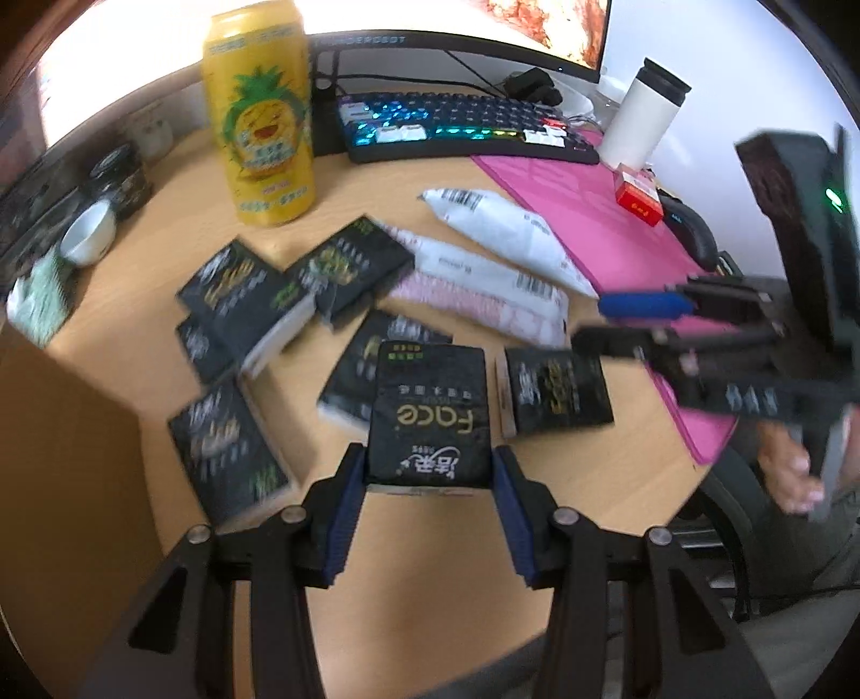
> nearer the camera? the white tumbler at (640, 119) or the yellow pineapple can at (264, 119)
yellow pineapple can
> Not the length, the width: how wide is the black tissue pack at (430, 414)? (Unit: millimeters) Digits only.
44
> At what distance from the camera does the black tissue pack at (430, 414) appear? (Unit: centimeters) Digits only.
11.8
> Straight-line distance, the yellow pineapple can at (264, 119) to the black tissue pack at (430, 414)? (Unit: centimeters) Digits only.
17.5
